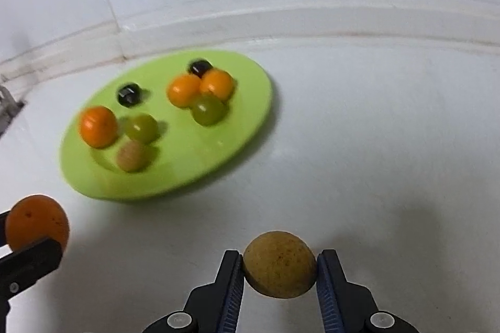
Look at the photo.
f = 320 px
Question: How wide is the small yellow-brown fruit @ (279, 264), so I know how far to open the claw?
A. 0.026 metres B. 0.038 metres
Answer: A

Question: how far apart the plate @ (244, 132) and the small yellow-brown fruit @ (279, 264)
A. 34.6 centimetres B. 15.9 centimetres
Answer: B

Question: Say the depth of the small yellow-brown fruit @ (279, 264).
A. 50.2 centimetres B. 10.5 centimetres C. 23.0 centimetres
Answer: B

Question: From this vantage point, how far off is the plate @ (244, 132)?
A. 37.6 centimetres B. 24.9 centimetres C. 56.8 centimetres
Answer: B

